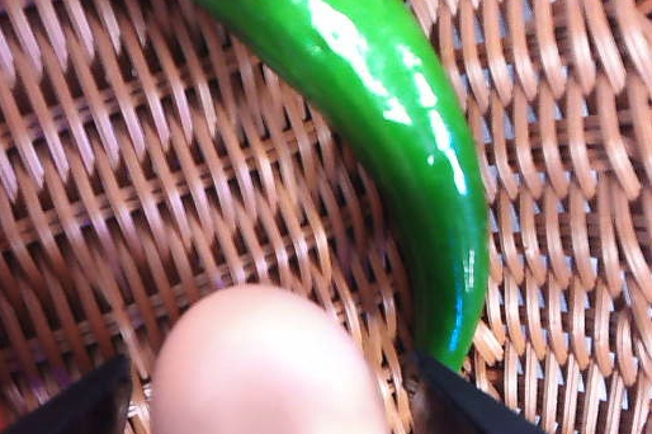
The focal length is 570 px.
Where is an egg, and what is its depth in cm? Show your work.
Position in the image: (270, 430)
Opposite edges: (150, 409), (382, 409)
Size in the image = 382 - 150 = 232 px
True size ≈ 4.2 cm
Distance = focal length * true size / size in the image = 570 * 4.2 / 232 = 10.3 cm
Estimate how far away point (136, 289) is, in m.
0.126
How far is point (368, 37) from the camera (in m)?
0.098
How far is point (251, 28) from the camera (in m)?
0.101
